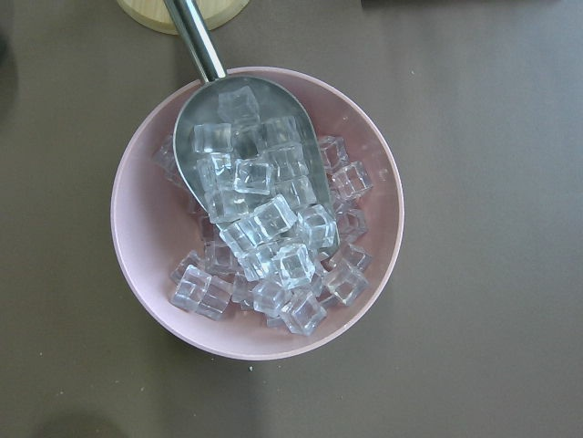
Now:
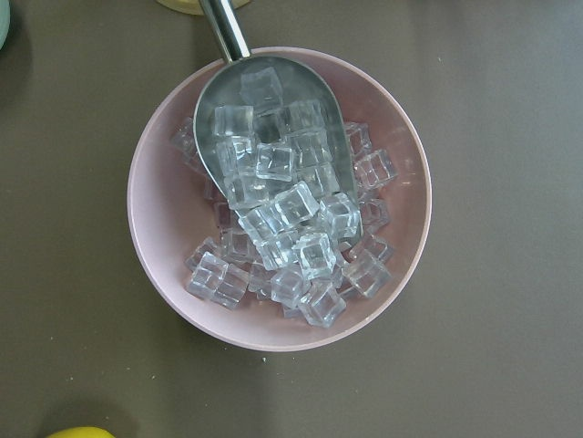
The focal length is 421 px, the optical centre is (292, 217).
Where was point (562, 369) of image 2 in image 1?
[540, 368]
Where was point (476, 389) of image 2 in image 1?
[458, 391]
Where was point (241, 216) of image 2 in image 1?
[222, 230]
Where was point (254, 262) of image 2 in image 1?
[237, 273]
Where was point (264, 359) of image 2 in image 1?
[251, 367]
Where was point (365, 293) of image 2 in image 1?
[344, 300]
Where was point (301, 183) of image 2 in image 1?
[279, 197]
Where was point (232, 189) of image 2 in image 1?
[213, 203]
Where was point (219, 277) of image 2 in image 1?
[203, 289]
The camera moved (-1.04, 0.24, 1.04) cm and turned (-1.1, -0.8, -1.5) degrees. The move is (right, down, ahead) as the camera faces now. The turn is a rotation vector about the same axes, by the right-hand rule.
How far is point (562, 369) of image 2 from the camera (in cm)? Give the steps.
Same point in image 1: (540, 368)
Lens distortion: small
Without the rotation = (540, 368) rotated by (1.1, 0.8, 1.5) degrees = (542, 367)
Shift in x = 542 - 562 = -20 px
Pixels from centre = 542 - 292 = 250 px
Depth = (focal length × move right - pixels from centre × move ahead) / shift = (421 × (-1.04) - 250 × 1.04) / (-20) = (-437.84 - 260) / (-20) = -697.84 / (-20) = 34.9 cm
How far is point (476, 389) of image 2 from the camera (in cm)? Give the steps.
Same point in image 1: (458, 391)
Lens distortion: small
Without the rotation = (458, 391) rotated by (1.1, 0.8, 1.5) degrees = (459, 387)
Shift in x = 459 - 476 = -17 px
Pixels from centre = 459 - 292 = 167 px
Depth = (focal length × move right - pixels from centre × move ahead) / shift = (421 × (-1.04) - 167 × 1.04) / (-17) = (-437.84 - 173.68) / (-17) = -611.52 / (-17) = 36.0 cm
